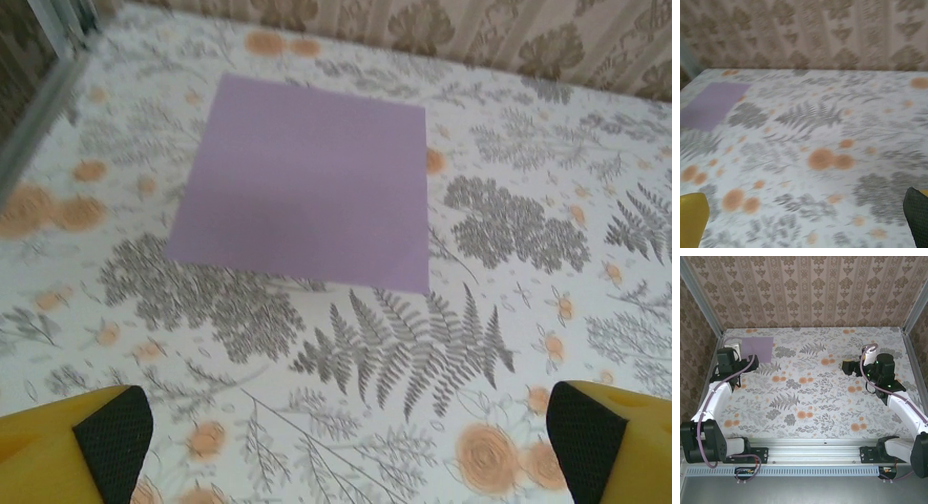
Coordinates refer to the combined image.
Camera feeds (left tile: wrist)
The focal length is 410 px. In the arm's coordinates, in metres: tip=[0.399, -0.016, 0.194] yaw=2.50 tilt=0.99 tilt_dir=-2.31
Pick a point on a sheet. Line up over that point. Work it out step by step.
Sheet: pixel (305, 179)
Where the gripper would land: (302, 456)
Gap right in the image ≈ -0.007 m
Gap up in the image ≈ 0.208 m
Image right, in the arm's axes = (cos(yaw), sin(yaw)) = (cos(2.50), sin(2.50)) = (-0.801, 0.598)
Image up, in the arm's axes = (-sin(yaw), cos(yaw)) = (-0.598, -0.801)
Move = gap right × image right + gap up × image up = -0.007 × (-0.801, 0.598) + 0.208 × (-0.598, -0.801) = (-0.119, -0.171) m
Target = tip + move = (0.399, -0.016) + (-0.119, -0.171) = (0.280, -0.187) m
Distance to move = √((-0.119)² + (-0.171)²) = 0.208 m
Already lined up (within 0.02 m)? 0.208 ≥ 0.02, so no
